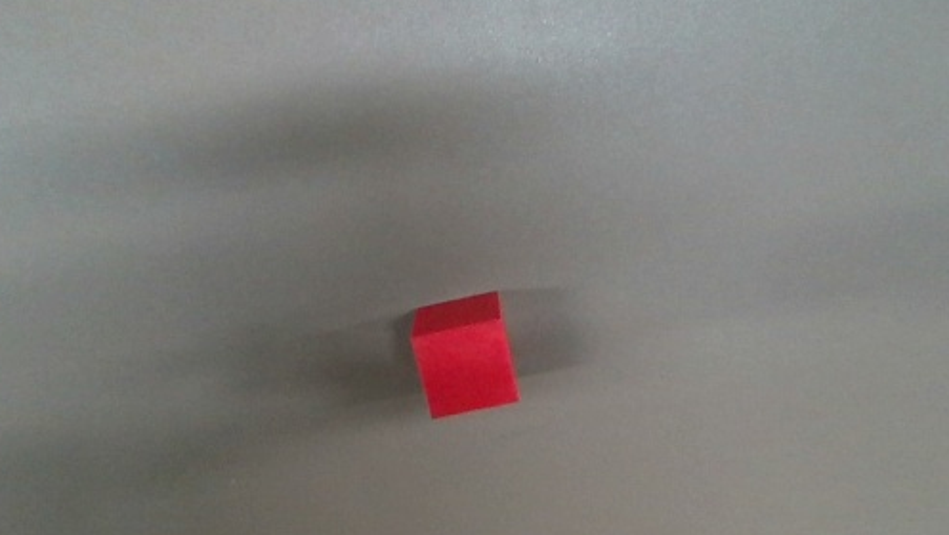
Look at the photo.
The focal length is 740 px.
Q1. The red cube less wide than 2 cm? Format: JSON
A1. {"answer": false}

